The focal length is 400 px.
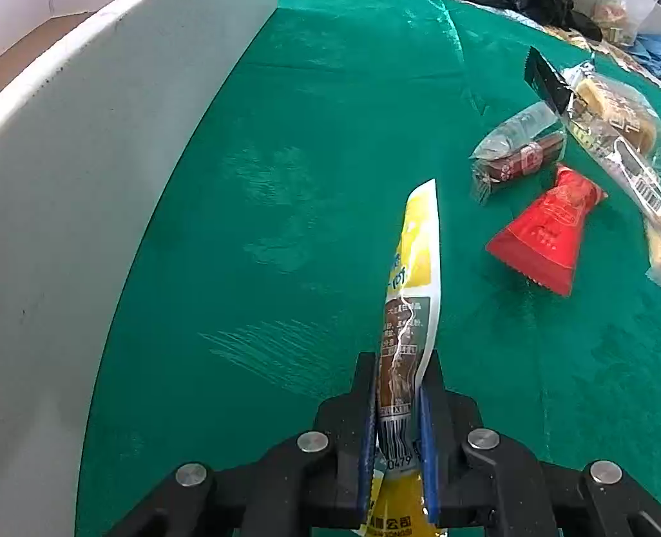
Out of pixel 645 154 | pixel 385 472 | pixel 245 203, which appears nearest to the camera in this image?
pixel 385 472

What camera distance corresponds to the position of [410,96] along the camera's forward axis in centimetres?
28.0

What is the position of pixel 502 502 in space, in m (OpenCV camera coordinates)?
(0.029, 0.042, 0.057)

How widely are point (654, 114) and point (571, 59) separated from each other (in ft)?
0.788

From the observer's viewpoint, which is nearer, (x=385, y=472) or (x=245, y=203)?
(x=385, y=472)

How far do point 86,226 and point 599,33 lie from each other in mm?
1347

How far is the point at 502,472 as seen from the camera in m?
0.065

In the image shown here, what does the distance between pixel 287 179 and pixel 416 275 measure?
0.383ft

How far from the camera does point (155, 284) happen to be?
0.535 ft

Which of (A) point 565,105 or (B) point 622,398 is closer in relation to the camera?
(B) point 622,398

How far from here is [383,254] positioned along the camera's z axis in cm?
18.8

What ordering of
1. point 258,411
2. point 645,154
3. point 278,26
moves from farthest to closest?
point 278,26 > point 645,154 > point 258,411

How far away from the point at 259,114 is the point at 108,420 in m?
0.195

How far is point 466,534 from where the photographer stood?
4.60 inches

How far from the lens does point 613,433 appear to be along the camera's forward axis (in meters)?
0.142

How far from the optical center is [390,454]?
98mm

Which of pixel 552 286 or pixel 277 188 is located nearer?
pixel 552 286

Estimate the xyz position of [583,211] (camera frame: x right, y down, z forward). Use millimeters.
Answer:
(147, -34, 198)

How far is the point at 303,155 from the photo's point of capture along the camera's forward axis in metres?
0.222

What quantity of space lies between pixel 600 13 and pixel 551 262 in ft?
4.533

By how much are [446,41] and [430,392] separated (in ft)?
1.312

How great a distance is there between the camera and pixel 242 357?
15.0cm

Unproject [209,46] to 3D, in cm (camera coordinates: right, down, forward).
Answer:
(-7.7, -13.0, 20.5)
